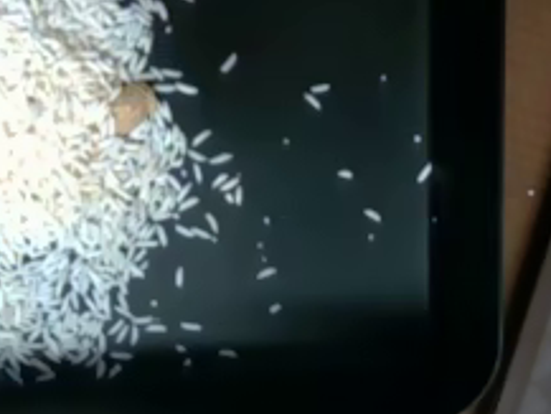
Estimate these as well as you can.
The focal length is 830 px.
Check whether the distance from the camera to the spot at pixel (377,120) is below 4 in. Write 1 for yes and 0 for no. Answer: 0
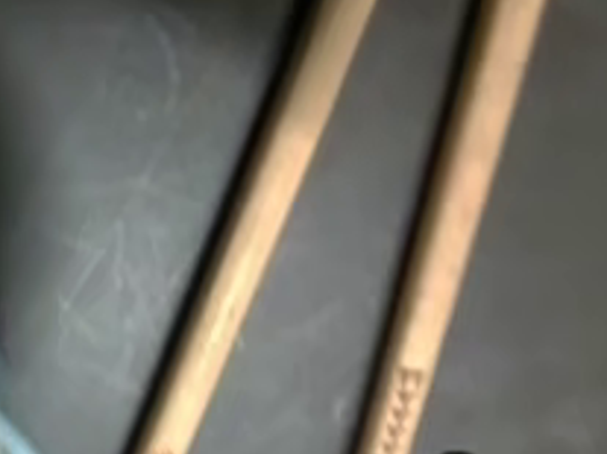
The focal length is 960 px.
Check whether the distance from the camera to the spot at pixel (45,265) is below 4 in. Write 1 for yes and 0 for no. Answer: 0
